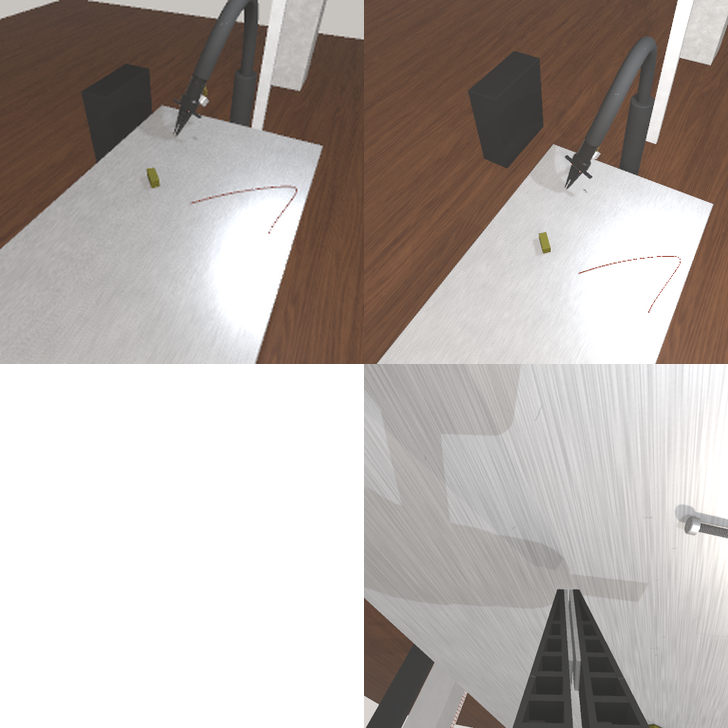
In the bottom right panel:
> Estimate how far from the lens the point at 682,664 is. I need it in inches. Digits only.
6.2
> Okay, the point at 558,544 versus the bolt at 696,526: which one's closer to the camera?
bolt at 696,526
> Please identify which of the point at 650,692 and the point at 384,725 is nearest the camera.
point at 650,692
> What's the distance to the point at 643,461 from the camera position, in inches? Digits only.
3.3
> what is distance of the point at 705,701 to the camera
I need it in inches. Digits only.
7.2
